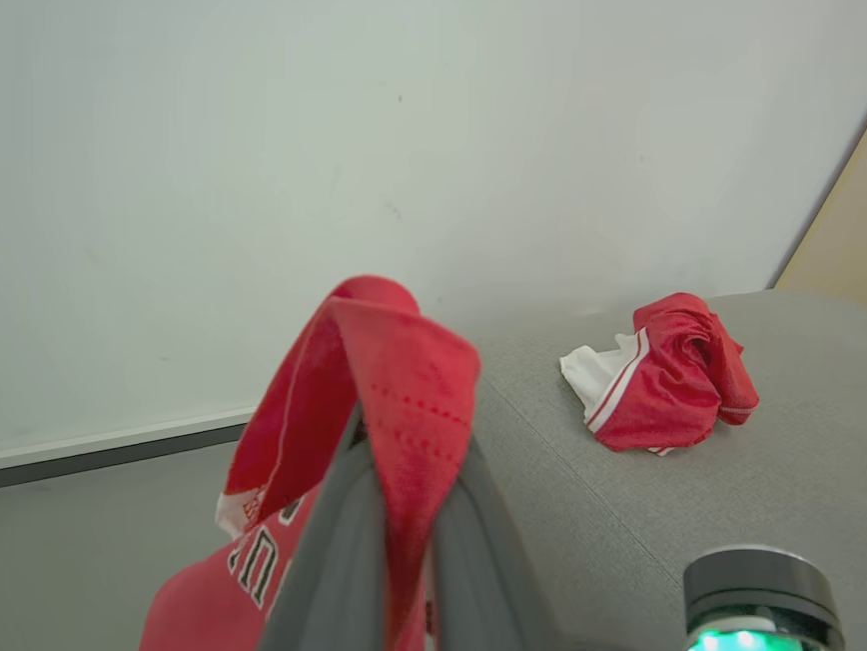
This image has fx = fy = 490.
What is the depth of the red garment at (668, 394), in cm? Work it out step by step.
Real span: about 16.0 cm
Opposite edges: (633, 314), (690, 445)
Span in the image = sqrt((690 - 633)^2 + (445 - 314)^2) = 143 px
Distance = focal length * real span / span in the image = 490 * 16.0 / 143 = 54.8 cm
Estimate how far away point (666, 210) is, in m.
1.100
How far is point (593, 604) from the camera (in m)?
0.462
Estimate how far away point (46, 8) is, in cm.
48.0
